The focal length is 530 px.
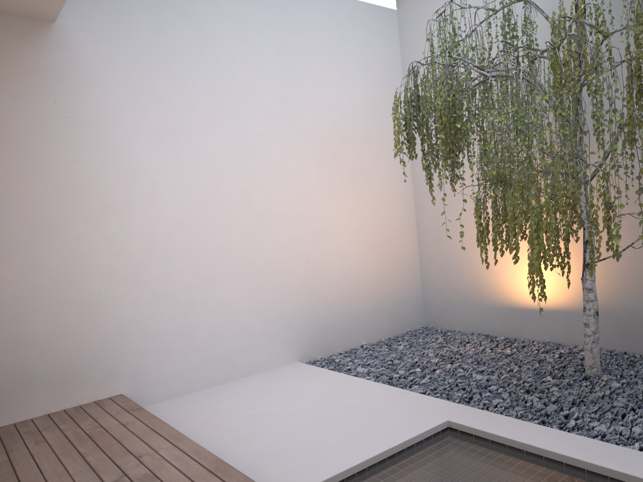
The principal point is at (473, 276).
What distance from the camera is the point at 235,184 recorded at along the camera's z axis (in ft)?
13.7

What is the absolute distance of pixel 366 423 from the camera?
305 cm

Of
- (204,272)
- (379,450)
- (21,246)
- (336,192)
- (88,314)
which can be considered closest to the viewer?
(379,450)

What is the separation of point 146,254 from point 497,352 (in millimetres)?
2719

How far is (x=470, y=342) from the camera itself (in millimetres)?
4842

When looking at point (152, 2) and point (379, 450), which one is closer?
point (379, 450)

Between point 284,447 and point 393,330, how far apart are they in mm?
2542

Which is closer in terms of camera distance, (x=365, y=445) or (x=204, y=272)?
(x=365, y=445)

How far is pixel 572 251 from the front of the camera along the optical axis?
167 inches

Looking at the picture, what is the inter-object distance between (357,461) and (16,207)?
8.84 feet

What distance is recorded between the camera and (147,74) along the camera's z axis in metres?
3.71

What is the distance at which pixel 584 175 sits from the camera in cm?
261

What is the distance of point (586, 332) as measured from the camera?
356 cm

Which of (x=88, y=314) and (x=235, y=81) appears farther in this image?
(x=235, y=81)

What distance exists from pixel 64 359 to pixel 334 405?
1783 millimetres

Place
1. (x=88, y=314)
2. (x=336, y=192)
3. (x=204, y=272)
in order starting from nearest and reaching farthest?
(x=88, y=314), (x=204, y=272), (x=336, y=192)

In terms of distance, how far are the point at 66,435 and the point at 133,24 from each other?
107 inches

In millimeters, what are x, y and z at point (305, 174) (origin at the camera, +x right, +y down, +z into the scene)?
(-1451, -888, 4597)

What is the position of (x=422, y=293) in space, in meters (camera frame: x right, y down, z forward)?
(-0.50, 0.18, 5.60)

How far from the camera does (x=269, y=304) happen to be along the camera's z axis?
4.40m

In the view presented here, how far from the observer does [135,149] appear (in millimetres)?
3671

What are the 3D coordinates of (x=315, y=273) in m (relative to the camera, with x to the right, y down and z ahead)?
(-1.38, -0.03, 4.70)

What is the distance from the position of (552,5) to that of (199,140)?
2.85m
